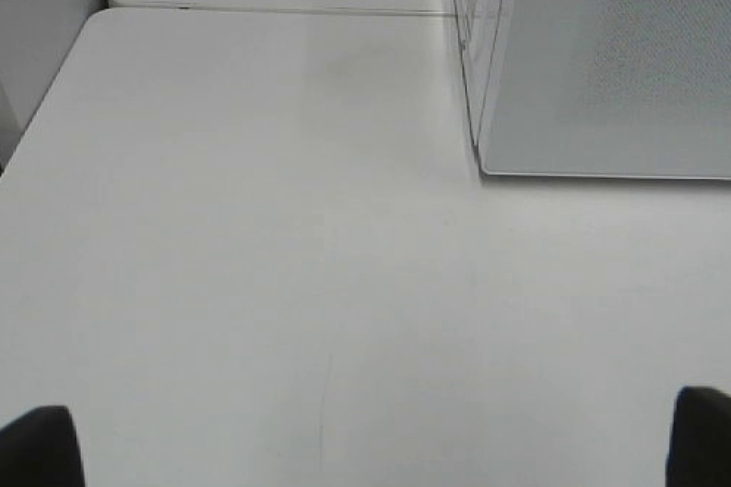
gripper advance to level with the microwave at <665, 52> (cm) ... 36.4
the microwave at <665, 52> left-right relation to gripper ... right
